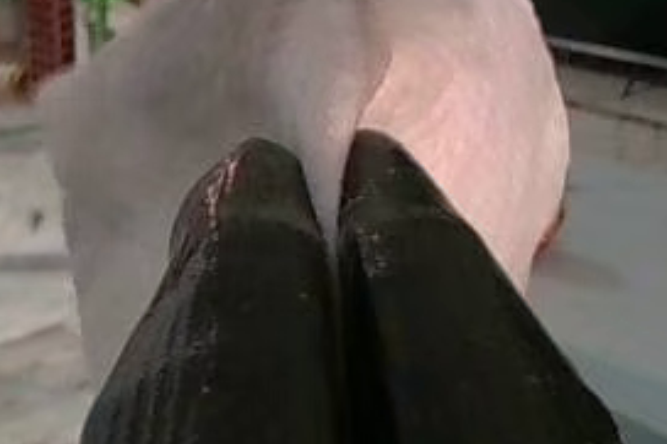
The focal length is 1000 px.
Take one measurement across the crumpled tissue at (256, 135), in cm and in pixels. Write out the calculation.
Physical size ≈ 7.3 cm
Edges: (56, 180), (555, 70)
Size in pixels = √((555 − 56)² + (180 − 70)²) = 511 px
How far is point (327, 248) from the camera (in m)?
0.078
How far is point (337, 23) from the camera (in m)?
0.105
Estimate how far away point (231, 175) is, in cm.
8.3
